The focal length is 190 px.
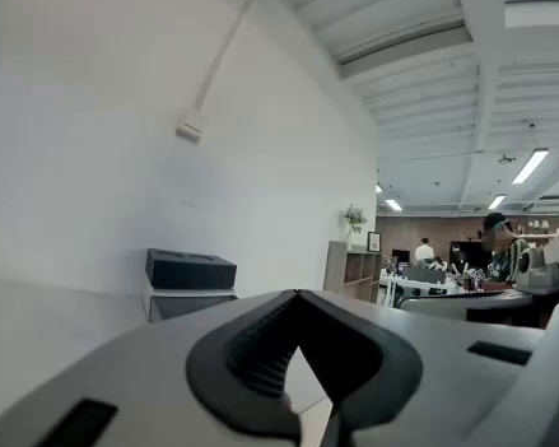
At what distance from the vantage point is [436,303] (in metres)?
0.109

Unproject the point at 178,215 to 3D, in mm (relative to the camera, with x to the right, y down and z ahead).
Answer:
(-333, -20, 607)

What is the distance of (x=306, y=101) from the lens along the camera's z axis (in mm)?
1022

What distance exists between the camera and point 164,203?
1.878ft

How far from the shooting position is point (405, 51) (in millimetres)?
958

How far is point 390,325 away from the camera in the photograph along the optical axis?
0.061 meters

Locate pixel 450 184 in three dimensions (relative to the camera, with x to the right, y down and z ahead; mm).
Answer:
(3772, -780, 3279)

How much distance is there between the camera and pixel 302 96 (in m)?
0.994

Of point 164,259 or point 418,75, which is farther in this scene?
point 418,75

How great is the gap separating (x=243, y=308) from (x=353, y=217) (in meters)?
1.286

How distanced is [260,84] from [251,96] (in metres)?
0.097

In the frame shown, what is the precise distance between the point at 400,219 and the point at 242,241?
19.295ft

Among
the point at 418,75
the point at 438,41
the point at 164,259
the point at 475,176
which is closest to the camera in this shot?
the point at 164,259

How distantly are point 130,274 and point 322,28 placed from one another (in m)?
1.904

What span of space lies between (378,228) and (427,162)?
122.12 inches

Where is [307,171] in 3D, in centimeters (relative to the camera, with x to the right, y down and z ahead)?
(15.9, -29.9, 106.4)

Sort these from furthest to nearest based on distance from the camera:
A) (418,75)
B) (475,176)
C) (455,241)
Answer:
(455,241) > (475,176) > (418,75)

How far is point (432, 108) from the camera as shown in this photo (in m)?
1.552

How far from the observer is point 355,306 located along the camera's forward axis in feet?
0.275

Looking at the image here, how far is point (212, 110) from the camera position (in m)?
0.639

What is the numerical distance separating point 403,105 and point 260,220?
2134mm

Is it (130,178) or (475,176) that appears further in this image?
(475,176)

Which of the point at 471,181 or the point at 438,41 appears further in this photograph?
the point at 471,181
